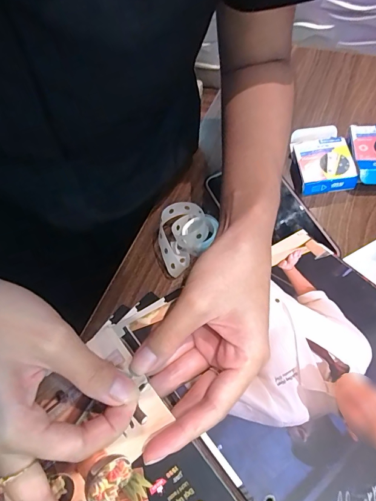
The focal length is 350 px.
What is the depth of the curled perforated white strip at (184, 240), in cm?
36.0
